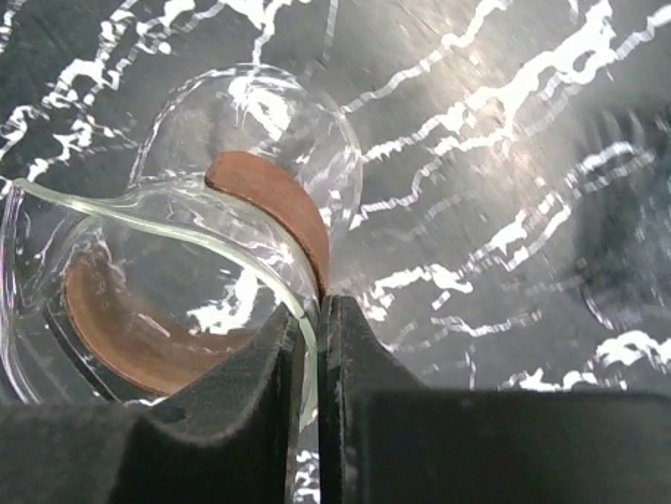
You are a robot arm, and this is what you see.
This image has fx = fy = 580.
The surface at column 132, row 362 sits 16 cm from the camera.
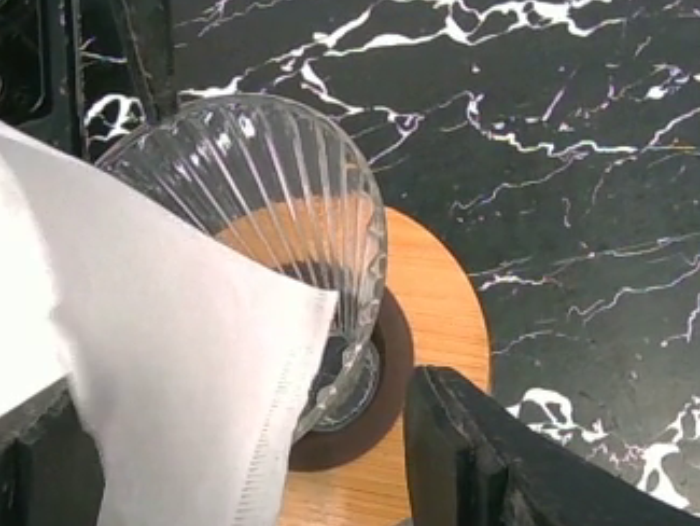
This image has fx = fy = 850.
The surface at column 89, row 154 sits 45 cm from the camera.
